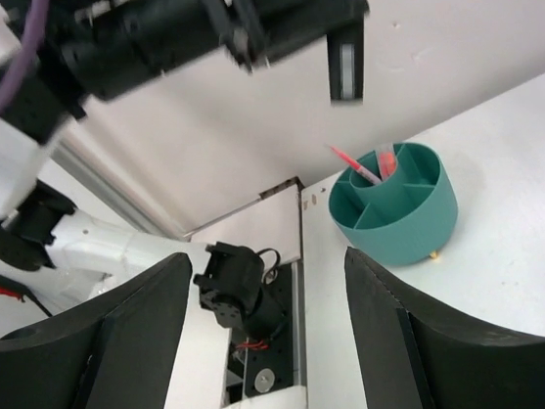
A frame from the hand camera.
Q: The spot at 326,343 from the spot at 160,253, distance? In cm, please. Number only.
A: 23.2
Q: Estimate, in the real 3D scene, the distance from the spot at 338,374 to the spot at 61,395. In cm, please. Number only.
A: 42.8
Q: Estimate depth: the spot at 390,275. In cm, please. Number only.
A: 11.1
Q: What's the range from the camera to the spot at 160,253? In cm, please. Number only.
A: 46.4
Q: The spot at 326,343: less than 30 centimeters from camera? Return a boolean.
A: False
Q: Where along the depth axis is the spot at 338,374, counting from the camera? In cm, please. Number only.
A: 44.3
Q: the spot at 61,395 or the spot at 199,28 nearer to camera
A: spot at 61,395
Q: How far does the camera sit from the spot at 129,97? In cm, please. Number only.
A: 68.5
